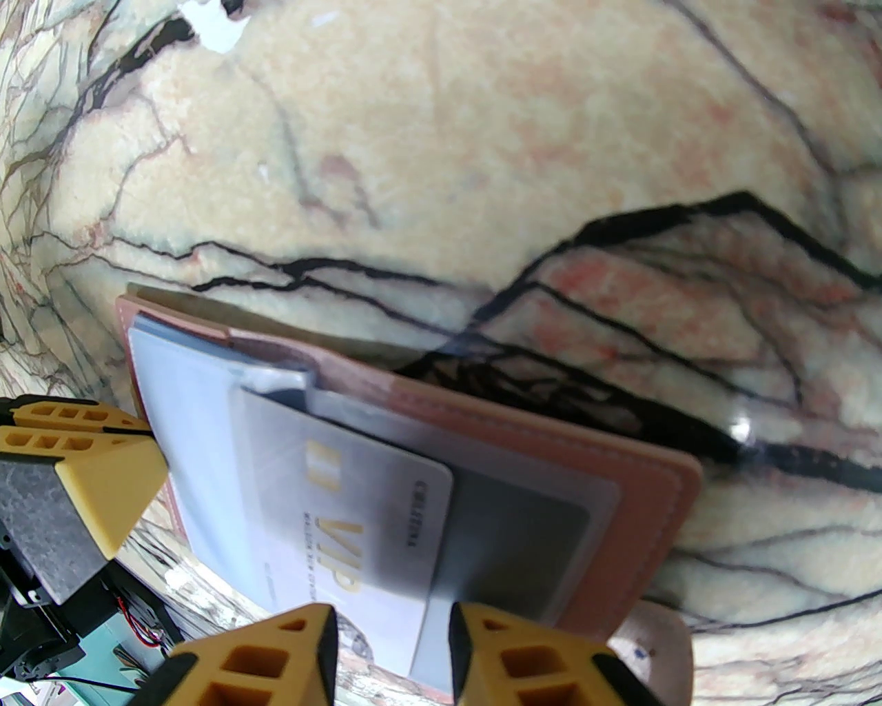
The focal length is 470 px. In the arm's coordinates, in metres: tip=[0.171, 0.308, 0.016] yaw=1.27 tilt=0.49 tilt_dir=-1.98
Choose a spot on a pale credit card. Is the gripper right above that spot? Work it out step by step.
Pale credit card: at (347, 513)
Going straight down, the gripper lands at: (420, 570)
Error right in the picture ≈ -0.019 m
Error up in the picture ≈ 0.010 m
Picture right, in the arm's axes = (cos(yaw), sin(yaw)) = (cos(1.27), sin(1.27)) = (0.296, 0.955)
Picture up, in the arm's axes = (-sin(yaw), cos(yaw)) = (-0.955, 0.296)
Move = error right * picture right + error up * picture up = -0.019 * (0.296, 0.955) + 0.010 * (-0.955, 0.296) = (-0.015, -0.015) m
Target = tip + move = (0.171, 0.308) + (-0.015, -0.015) = (0.156, 0.293) m
Length of the move = sqrt((-0.015)^2 + (-0.015)^2) = 0.021 m
Lined up (within 0.02 m)? 0.021 >= 0.02, so no
